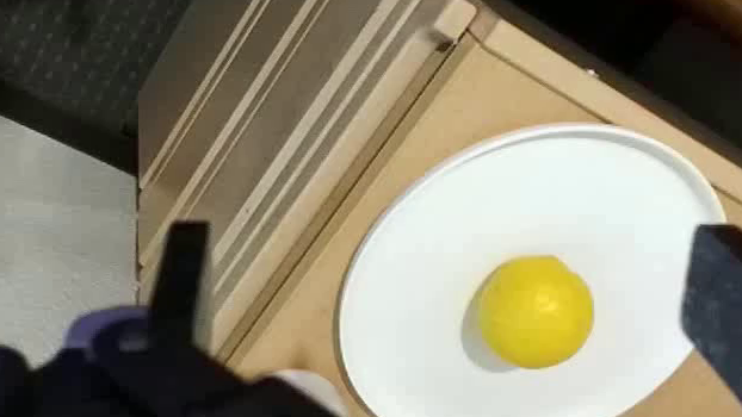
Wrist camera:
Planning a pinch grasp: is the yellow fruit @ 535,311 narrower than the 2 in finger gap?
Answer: Nope.
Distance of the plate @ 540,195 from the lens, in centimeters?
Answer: 55.3 cm.
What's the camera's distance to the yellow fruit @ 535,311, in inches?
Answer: 22.1 in.
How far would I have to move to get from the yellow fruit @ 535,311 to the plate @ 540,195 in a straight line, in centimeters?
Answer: 7.5 cm.
